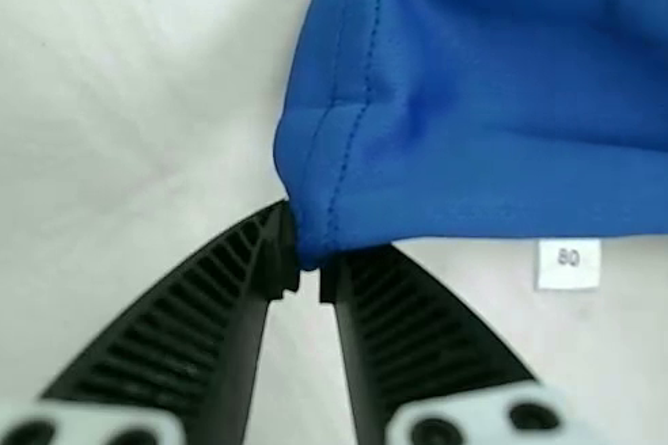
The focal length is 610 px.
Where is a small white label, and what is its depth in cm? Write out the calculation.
Location: (566, 265)
Edge pixels: (536, 264), (600, 264)
Size in the image = 600 - 536 = 64 px
Real size ≈ 1.8 cm
Distance = focal length · real size / size in the image = 610 · 1.8 / 64 = 17.2 cm
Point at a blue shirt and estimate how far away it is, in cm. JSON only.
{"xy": [543, 41], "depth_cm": 15.1}
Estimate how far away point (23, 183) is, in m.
0.18
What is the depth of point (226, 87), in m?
0.17
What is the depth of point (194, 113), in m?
0.17
